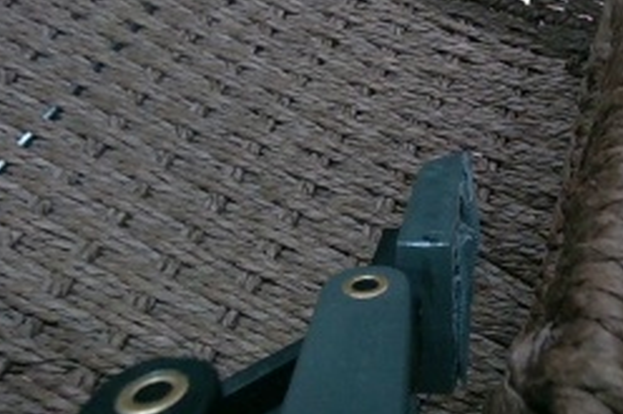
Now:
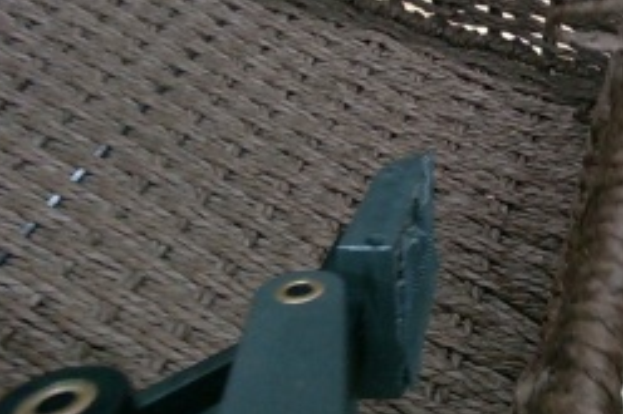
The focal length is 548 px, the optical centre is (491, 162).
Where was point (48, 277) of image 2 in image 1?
out of view
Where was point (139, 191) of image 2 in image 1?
[94, 156]
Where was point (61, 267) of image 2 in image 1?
[7, 238]
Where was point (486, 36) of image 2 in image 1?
out of view
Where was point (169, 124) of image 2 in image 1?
[126, 83]
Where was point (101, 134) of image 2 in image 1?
[51, 94]
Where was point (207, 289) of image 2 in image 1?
[171, 258]
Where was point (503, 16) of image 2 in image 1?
out of view
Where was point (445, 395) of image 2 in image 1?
hidden
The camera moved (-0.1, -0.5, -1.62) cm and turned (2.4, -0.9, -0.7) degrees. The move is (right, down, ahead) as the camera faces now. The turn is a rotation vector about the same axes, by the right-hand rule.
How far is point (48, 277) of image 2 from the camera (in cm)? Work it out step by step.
In image 1: out of view, so can't triangulate
Depth by eye ≈ 18.3 cm
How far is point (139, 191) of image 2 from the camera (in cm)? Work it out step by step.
In image 1: (94, 156)
Lens distortion: small
With the camera's turn undone = (94, 156) rotated by (-2.4, 0.9, 0.7) degrees = (107, 174)
Shift in x = 107 - 139 = -32 px
Pixels from centre = 107 - 491 = -384 px
Depth = (focal length · move right - pixels from centre · move ahead) / shift = (548 · (-0.1) - (-384) · (-1.62)) / (-32) = (-54.8 - 622.08) / (-32) = -676.88 / (-32) = 21.2 cm
